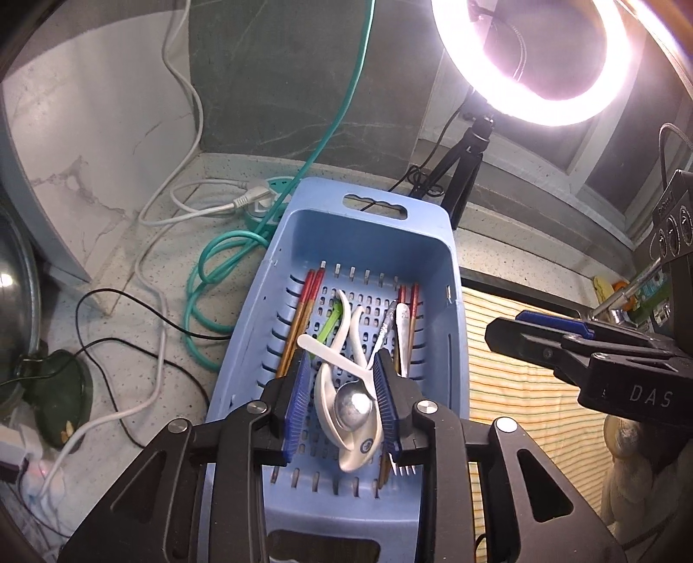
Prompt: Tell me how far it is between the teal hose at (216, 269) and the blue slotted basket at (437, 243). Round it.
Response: 25 centimeters

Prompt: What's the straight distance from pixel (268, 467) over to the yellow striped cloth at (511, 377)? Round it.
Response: 26 centimeters

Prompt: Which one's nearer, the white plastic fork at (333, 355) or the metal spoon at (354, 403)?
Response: the metal spoon

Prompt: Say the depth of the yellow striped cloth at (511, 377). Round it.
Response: 24 centimeters

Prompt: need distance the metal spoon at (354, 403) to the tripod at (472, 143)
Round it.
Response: 31 centimeters

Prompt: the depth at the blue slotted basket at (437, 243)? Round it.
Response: 27 centimeters

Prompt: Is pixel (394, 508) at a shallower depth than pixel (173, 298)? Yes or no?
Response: yes

